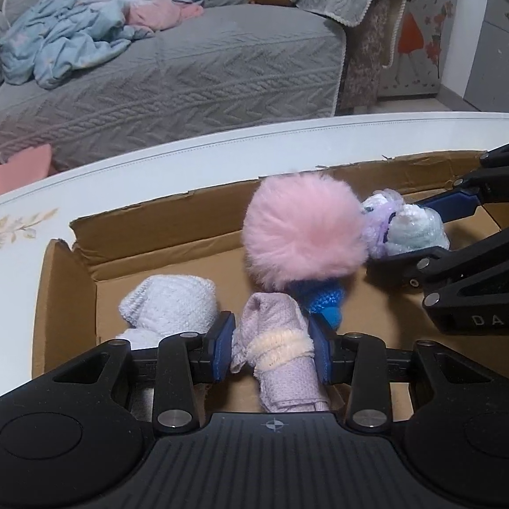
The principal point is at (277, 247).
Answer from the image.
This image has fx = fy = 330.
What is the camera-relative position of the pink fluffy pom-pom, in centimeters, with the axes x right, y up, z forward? (1.4, 0.6, 15.6)
